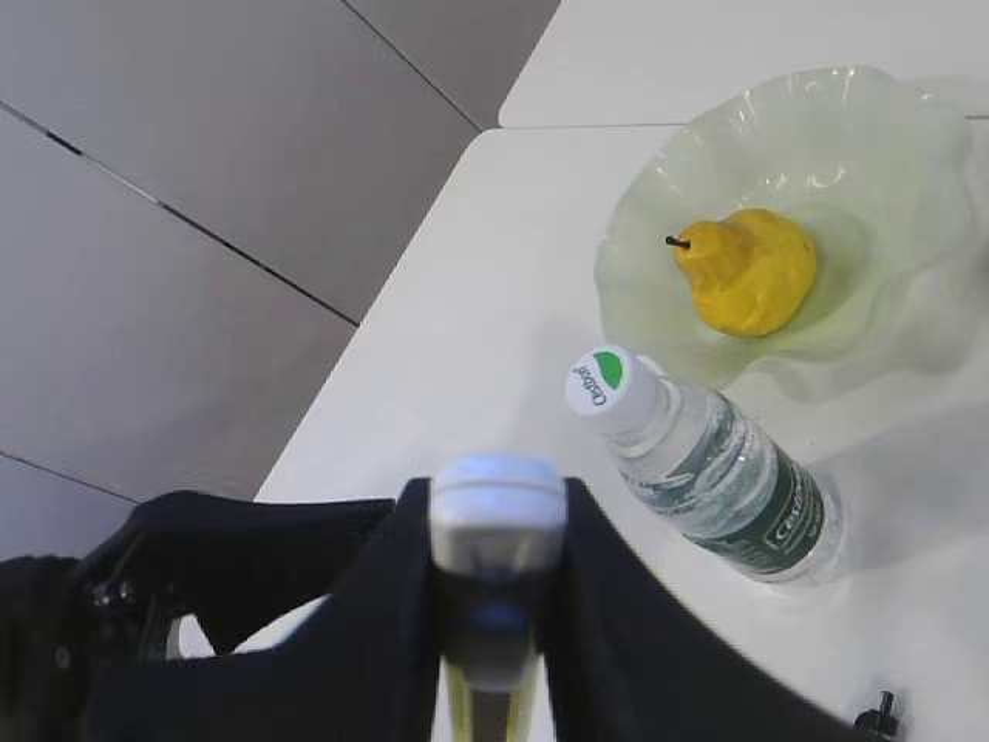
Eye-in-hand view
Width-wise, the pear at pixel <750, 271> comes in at 7.1 centimeters.
